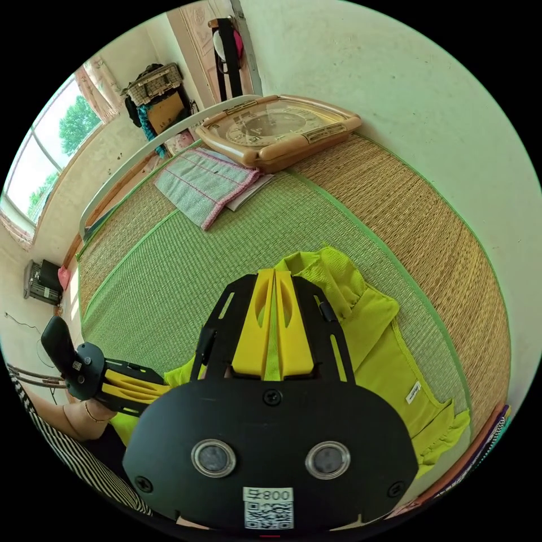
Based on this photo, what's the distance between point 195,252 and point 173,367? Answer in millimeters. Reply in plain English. Point 195,252 and point 173,367 are 250 millimeters apart.
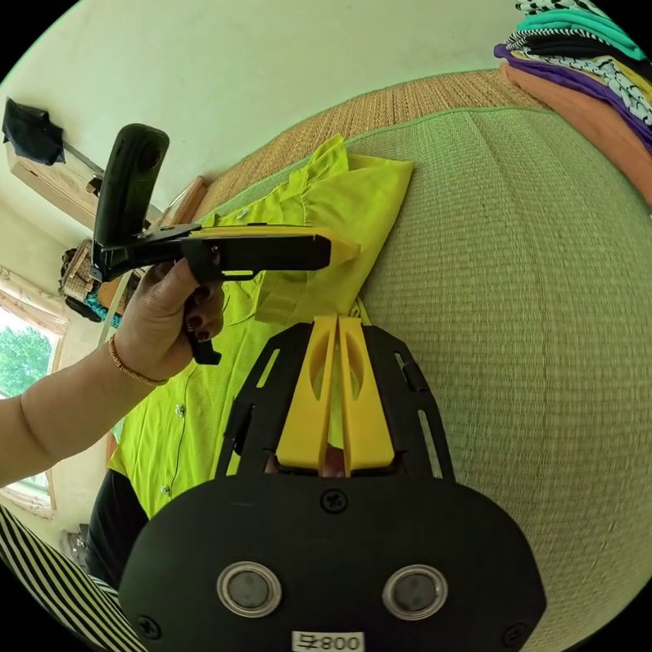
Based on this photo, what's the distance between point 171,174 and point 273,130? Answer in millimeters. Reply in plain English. Point 171,174 and point 273,130 are 681 millimeters apart.
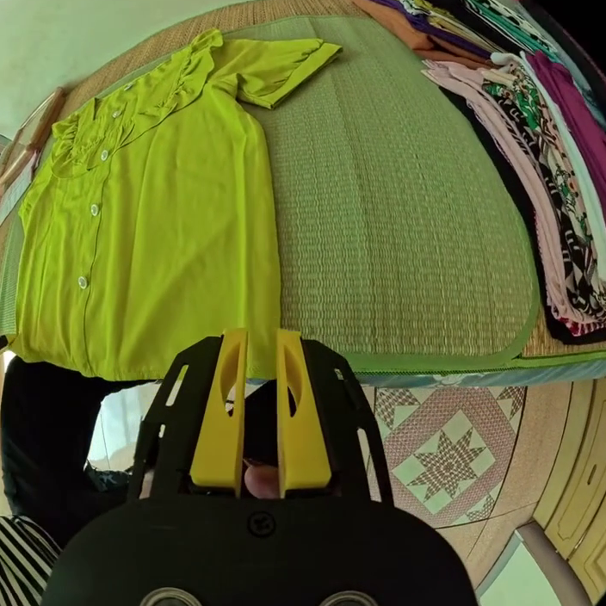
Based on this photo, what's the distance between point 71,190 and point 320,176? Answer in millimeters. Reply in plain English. Point 71,190 and point 320,176 are 614 millimeters apart.
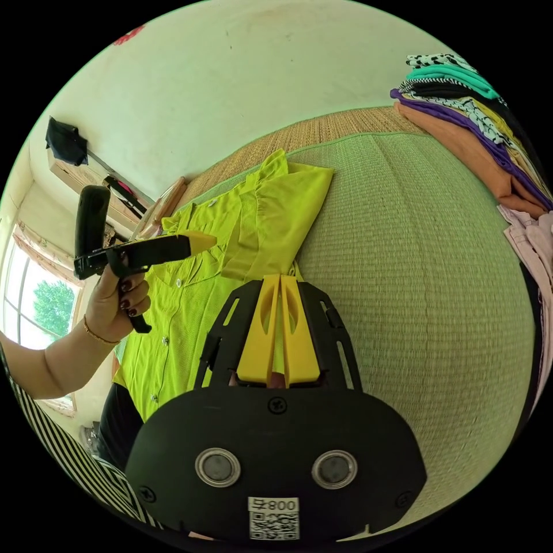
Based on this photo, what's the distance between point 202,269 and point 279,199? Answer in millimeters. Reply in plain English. Point 202,269 and point 279,199 are 238 millimeters apart.
